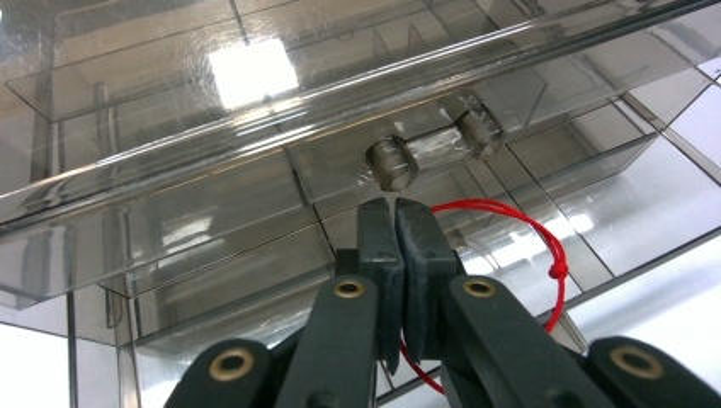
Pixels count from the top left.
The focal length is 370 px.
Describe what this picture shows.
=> A dark gripper with its fingers close together is in front of a see-through plastic structure with panels and compartments, with a knotted red cord beside the fingers.
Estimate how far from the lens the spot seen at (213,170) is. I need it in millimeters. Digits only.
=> 77
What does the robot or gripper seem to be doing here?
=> Handling a red cord near clear plastic
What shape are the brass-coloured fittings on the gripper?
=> Round, like rings
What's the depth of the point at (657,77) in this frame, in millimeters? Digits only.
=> 121
